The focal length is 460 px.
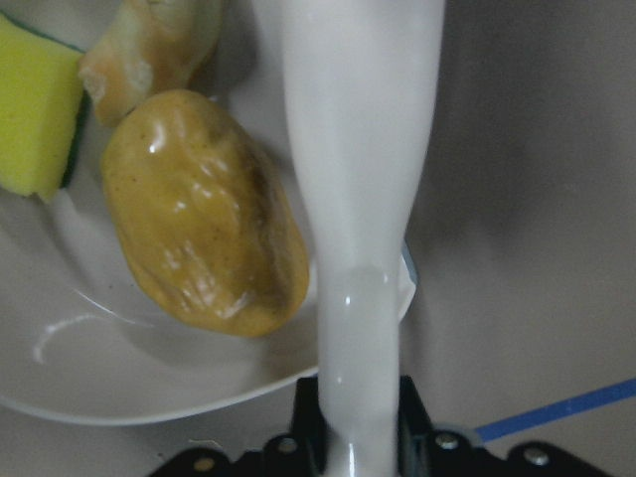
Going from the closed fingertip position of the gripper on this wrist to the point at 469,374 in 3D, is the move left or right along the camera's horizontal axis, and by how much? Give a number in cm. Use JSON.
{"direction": "right", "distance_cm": 5.9}

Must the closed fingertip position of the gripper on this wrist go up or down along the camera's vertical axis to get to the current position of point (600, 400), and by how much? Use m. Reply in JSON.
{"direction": "down", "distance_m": 0.019}

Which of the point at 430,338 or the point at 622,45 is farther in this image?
the point at 430,338

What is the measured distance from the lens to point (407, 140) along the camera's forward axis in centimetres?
12.1

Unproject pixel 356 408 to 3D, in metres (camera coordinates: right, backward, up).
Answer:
(0.009, -0.125, -0.047)

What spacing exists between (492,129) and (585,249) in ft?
0.223

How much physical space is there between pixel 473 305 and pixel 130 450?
0.193 m

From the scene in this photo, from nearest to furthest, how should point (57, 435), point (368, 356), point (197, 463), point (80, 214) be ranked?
point (197, 463), point (368, 356), point (80, 214), point (57, 435)

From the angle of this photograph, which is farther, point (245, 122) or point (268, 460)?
point (245, 122)

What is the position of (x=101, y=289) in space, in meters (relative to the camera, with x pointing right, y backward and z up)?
(-0.106, -0.220, -0.026)

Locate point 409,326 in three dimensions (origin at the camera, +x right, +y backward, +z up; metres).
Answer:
(0.040, -0.214, -0.042)

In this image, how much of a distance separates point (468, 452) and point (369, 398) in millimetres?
28

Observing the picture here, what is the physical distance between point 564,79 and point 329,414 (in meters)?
0.153

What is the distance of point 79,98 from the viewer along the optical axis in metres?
0.189

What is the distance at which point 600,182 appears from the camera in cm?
18.9

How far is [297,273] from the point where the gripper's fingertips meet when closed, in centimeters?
5.8

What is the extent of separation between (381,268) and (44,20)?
0.169 m

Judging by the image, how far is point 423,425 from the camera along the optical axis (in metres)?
0.124

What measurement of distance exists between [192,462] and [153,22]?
14.7cm

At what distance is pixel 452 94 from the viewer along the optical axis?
18.3 cm

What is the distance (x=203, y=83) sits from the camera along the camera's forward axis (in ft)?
0.617

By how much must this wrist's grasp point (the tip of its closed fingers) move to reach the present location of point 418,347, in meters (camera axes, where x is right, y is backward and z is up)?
(0.034, -0.057, 0.007)

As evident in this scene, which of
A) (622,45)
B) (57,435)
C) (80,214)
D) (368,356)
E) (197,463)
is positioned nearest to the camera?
(197,463)

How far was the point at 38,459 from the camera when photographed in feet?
0.819

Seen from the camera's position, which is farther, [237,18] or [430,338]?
[430,338]

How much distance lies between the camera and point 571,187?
0.626 ft

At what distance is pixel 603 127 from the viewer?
0.183 meters
